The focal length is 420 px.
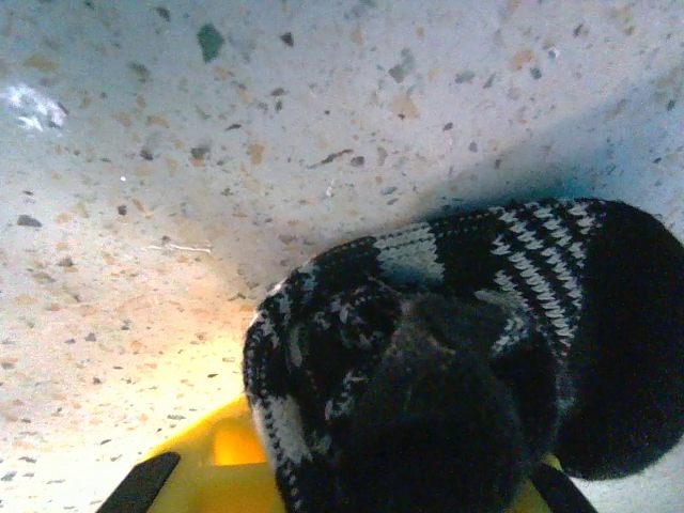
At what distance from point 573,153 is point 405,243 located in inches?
1.45

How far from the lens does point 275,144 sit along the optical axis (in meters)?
0.065

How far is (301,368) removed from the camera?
7.9 cm

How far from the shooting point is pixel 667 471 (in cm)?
28.7

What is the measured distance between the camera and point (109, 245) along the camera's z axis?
7.0 cm

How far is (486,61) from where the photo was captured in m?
0.064

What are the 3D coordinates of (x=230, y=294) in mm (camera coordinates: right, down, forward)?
(-22, 8, 84)

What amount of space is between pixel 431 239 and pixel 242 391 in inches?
2.49

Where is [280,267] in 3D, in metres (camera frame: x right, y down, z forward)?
(-0.012, 0.002, 0.082)

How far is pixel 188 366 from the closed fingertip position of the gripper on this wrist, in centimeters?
3.8

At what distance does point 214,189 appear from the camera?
68 millimetres

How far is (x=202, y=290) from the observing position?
81 mm

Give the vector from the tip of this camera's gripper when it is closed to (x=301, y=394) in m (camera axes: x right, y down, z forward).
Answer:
(-0.009, -0.009, -0.016)

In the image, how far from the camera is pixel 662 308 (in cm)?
8.4

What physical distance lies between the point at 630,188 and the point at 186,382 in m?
0.110

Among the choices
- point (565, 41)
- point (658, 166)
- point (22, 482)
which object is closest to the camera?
point (565, 41)

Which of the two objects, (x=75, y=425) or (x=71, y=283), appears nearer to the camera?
(x=71, y=283)

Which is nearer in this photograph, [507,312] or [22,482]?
[507,312]

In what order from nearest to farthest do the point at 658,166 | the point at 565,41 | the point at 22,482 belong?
the point at 565,41, the point at 658,166, the point at 22,482

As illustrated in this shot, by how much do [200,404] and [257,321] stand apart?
4.1cm

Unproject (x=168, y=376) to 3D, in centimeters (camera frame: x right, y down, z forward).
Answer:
(-4.1, 2.8, 9.7)

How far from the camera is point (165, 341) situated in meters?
0.089

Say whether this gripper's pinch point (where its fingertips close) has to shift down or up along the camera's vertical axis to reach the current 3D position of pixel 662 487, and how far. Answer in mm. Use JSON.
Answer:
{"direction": "down", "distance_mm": 145}

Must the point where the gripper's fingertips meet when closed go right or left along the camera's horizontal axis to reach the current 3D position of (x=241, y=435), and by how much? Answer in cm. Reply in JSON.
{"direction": "left", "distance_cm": 1.8}

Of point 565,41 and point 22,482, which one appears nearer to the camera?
point 565,41

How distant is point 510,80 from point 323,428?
0.065 metres

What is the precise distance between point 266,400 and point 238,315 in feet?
0.067
